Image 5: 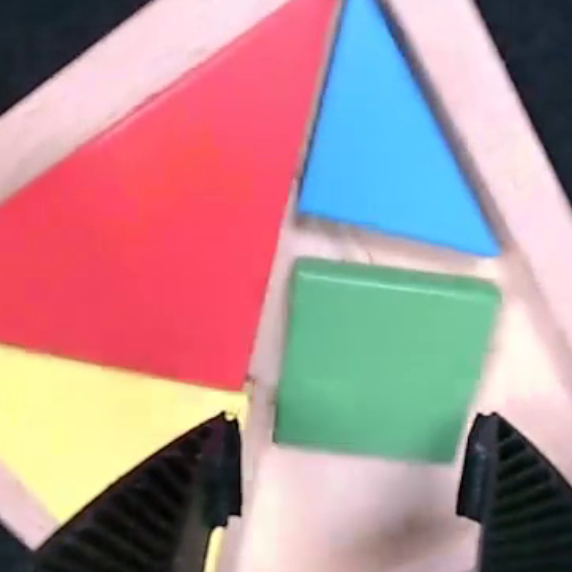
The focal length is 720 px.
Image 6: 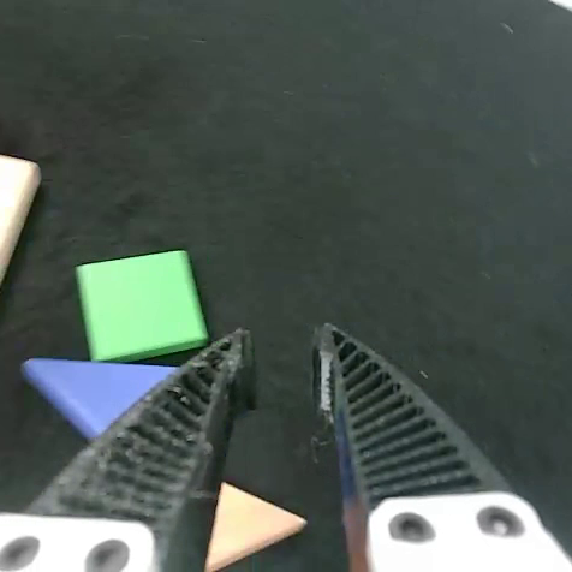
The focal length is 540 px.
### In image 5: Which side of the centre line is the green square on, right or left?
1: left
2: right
2

